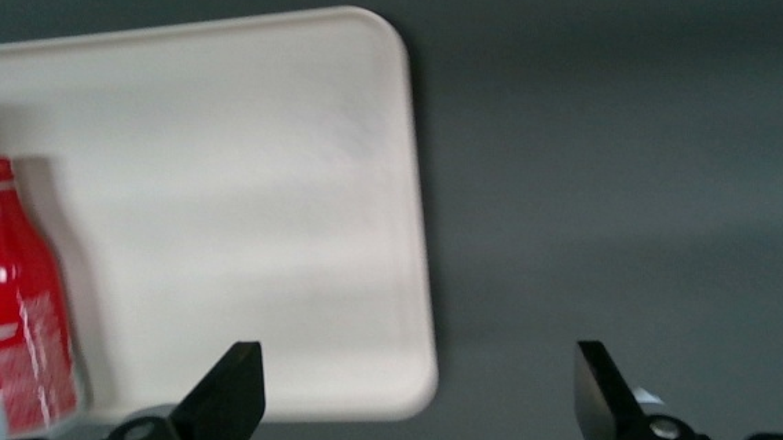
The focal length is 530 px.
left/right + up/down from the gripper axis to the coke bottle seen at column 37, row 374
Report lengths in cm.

The gripper should go 25.8 centimeters to the left and 10.4 centimeters down.

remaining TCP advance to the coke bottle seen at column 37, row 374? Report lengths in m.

Something like 0.175 meters.

